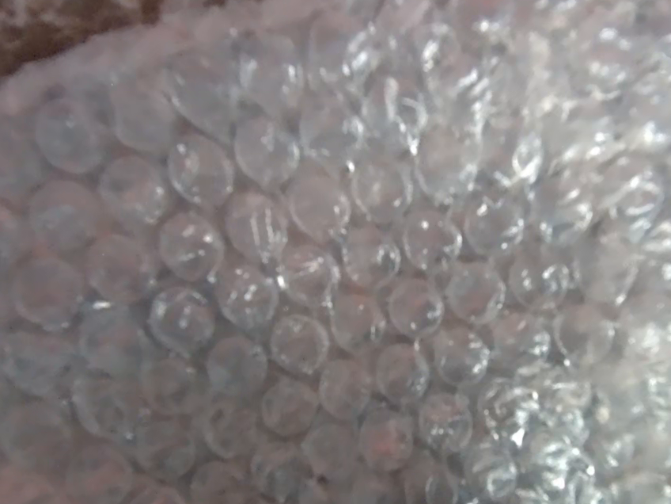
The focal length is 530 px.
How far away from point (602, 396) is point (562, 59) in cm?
5.8

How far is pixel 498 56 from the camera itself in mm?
97

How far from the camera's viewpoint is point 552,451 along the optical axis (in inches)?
3.52

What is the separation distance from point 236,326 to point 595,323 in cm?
6.5

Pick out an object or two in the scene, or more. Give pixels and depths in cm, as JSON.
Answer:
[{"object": "sheet", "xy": [363, 275], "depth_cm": 9.8}]

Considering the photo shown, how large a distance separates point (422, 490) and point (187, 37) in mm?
86

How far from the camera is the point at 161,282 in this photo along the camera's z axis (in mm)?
103

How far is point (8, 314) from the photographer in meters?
0.11

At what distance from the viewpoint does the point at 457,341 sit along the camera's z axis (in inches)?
3.70

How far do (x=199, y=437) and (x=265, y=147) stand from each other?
5.0cm

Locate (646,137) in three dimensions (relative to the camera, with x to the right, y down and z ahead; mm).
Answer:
(57, -20, 92)

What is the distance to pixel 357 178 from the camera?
0.10 metres

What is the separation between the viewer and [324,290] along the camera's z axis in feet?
0.32

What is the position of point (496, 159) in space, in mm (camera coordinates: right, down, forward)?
(30, -16, 96)

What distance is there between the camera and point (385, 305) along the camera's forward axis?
97 millimetres
